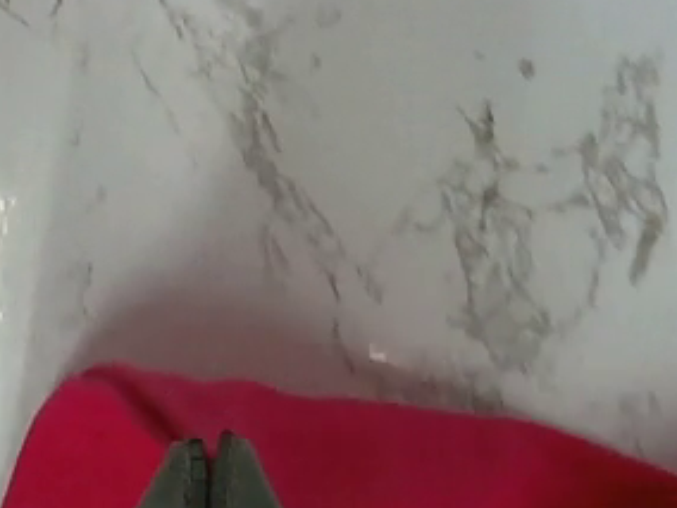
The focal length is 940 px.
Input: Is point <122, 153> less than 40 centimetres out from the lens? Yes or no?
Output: yes
